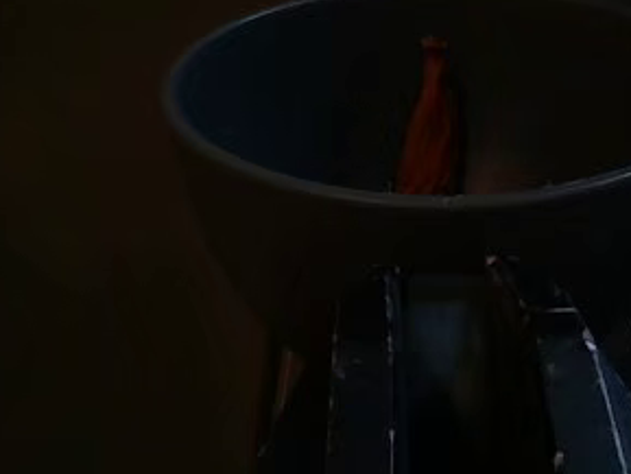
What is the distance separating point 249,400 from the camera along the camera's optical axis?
0.482 metres

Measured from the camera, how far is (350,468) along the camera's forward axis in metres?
0.071

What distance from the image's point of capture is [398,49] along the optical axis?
186mm

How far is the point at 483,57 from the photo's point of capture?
184mm

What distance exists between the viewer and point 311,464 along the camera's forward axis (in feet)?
0.245

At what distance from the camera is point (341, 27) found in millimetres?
183

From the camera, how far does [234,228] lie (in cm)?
12.1

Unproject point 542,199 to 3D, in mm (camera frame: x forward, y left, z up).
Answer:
(104, -27, 4)

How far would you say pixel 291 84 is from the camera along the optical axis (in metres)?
0.179

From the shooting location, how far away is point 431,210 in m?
0.105

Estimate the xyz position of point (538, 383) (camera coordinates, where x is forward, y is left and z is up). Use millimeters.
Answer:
(77, -20, -13)

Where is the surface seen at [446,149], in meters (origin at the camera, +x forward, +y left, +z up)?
(0.176, -0.026, 0.018)
